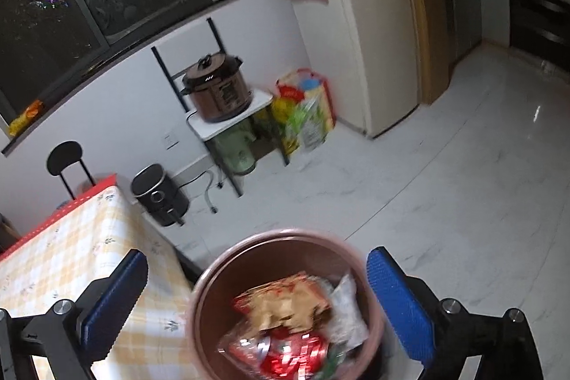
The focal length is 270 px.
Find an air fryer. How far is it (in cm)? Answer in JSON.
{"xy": [160, 194], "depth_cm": 137.9}
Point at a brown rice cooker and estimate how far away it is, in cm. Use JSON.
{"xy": [219, 93], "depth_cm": 112.8}
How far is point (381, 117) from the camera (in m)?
1.351
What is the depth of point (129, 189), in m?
1.565
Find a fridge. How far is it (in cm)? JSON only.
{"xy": [371, 11], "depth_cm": 98.0}
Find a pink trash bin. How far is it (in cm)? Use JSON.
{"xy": [208, 325], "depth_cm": 34.5}
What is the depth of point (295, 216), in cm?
126.1
